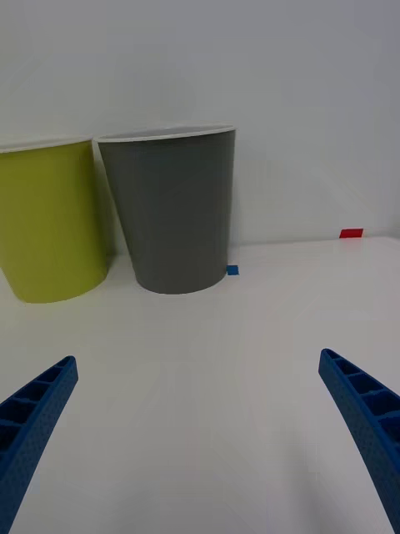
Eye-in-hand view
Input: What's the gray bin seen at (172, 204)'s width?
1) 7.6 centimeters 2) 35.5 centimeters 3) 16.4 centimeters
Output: 3)
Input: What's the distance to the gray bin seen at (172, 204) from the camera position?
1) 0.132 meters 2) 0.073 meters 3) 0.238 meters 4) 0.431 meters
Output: 4)
